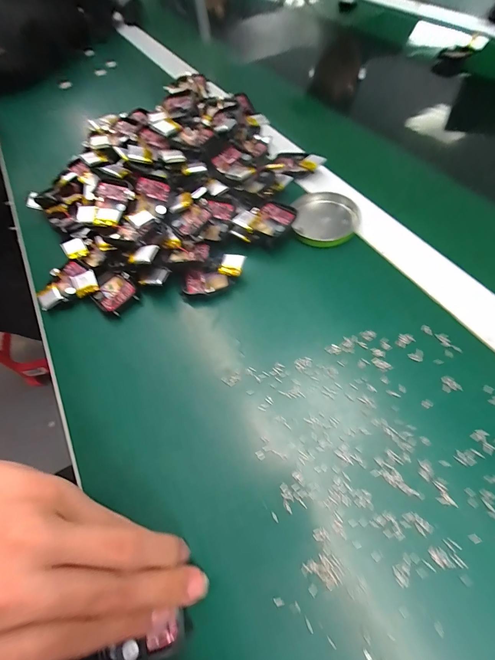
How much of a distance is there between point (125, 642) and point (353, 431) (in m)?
0.167

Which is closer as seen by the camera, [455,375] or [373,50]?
[455,375]

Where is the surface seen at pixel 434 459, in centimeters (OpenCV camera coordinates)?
(11.7, 8.1, 17.9)

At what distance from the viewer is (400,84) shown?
1.183 meters

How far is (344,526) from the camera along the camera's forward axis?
168 millimetres

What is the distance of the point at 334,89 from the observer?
1191mm

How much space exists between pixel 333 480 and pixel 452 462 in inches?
2.92

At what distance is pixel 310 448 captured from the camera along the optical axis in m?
0.190

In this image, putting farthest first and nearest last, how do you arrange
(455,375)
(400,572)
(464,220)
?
(464,220), (455,375), (400,572)

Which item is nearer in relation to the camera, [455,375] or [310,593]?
[310,593]

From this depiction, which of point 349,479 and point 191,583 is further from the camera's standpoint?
point 349,479

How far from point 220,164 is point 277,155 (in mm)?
87

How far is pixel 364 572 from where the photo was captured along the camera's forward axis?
157 millimetres

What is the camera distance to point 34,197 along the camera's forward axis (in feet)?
1.037

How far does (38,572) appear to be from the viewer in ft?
0.389

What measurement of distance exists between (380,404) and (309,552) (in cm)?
10.0

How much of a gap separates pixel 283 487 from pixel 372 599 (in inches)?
2.65

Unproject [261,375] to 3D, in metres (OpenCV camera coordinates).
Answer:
(0.010, 0.034, 0.218)

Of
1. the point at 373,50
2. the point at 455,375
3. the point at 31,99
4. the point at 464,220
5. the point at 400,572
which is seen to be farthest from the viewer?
the point at 373,50

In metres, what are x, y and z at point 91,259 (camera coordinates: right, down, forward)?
(-0.158, -0.071, 0.291)

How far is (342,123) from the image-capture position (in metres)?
1.353

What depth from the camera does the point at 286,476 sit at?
0.184 m

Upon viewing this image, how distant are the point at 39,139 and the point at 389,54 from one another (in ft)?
4.168
